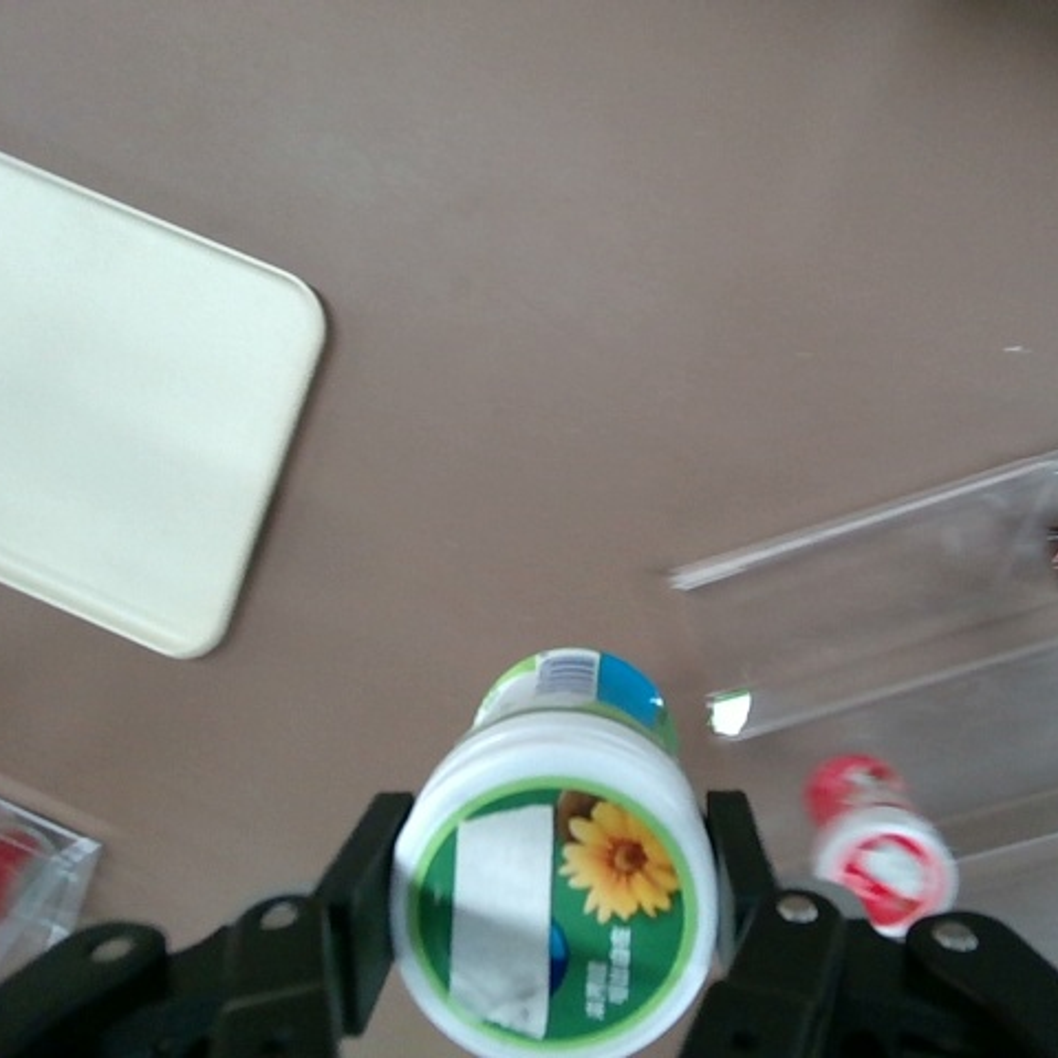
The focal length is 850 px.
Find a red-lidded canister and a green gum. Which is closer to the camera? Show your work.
Red-lidded canister: at (880, 847), depth ≈ 37.0 cm
Green gum: at (556, 911), depth ≈ 13.4 cm
Compare the depths: 13.4 < 37.0
Answer: green gum
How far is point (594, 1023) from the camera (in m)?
0.135
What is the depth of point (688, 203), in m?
0.510
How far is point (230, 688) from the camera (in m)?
0.576
